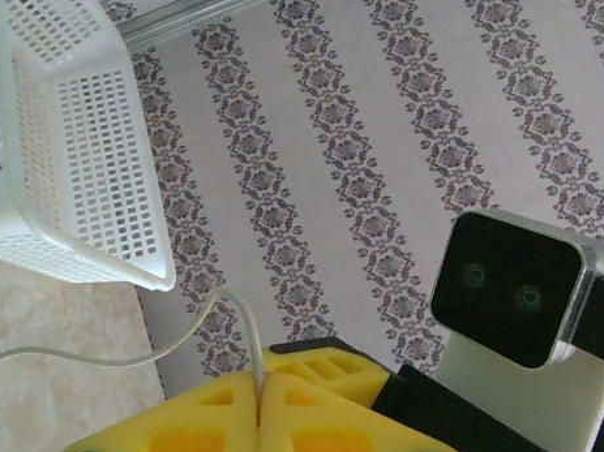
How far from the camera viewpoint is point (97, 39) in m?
0.597

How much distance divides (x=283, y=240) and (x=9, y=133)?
48.1cm

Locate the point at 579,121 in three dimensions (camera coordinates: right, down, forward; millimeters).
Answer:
(378, -143, 731)

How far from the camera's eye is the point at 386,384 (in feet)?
0.553

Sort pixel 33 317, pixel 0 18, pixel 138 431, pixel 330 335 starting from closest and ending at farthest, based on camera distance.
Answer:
1. pixel 138 431
2. pixel 0 18
3. pixel 33 317
4. pixel 330 335

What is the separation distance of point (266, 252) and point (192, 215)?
0.128 metres

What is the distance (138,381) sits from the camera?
61.0 centimetres

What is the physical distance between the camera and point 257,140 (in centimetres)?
77.6

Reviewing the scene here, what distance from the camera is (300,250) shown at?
75.1cm

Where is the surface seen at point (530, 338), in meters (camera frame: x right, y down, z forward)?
(0.067, 0.033, 0.159)

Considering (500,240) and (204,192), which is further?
(204,192)

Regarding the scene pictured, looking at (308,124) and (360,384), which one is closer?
(360,384)

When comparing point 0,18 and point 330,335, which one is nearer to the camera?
point 0,18

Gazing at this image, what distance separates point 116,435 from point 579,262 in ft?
0.439

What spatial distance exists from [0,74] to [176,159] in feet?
1.518

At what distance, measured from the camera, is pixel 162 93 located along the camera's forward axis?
2.621 feet

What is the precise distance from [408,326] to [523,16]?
18.60 inches

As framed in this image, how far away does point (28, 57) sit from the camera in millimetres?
561

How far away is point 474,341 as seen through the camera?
0.173 metres

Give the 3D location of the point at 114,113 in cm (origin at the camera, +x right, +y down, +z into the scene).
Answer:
(-22.4, -13.4, 59.1)

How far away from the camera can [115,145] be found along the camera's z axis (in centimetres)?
57.7

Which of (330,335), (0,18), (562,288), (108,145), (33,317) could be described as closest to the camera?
(562,288)

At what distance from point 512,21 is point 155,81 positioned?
1.775 feet
